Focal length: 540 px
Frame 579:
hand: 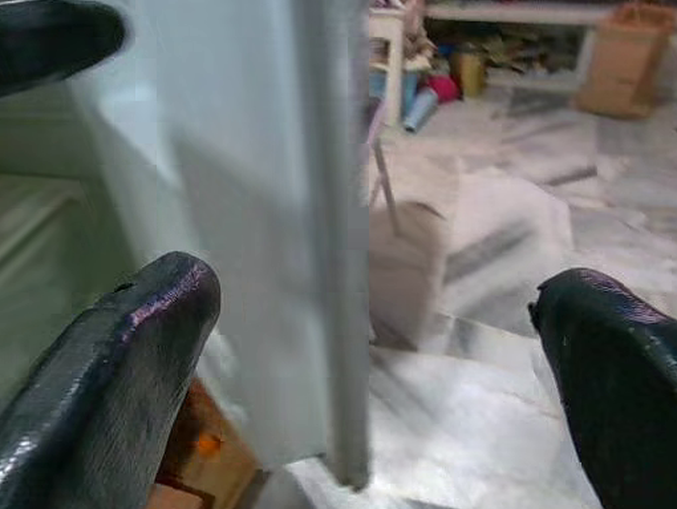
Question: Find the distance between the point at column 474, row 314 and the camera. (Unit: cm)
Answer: ~121.4 centimetres

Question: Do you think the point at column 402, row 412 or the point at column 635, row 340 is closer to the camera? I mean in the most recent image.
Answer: The point at column 635, row 340

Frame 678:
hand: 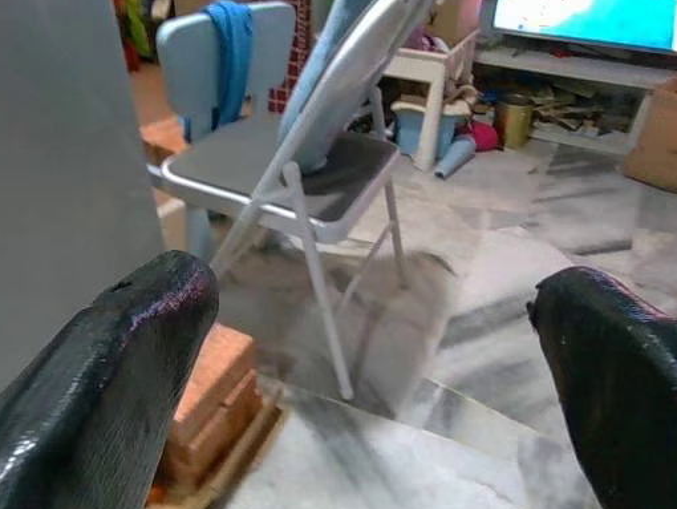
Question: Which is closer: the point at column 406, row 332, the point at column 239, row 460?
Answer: The point at column 239, row 460

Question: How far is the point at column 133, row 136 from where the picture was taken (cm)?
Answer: ~67.8 centimetres

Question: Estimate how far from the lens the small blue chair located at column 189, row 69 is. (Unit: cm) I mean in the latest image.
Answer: ~103.8 centimetres

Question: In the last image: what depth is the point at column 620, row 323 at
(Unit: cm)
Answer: ~7.8 centimetres

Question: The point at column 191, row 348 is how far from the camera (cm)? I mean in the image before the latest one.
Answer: ~9.8 centimetres

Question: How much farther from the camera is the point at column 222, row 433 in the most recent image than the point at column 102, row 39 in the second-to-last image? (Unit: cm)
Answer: 68.9 centimetres

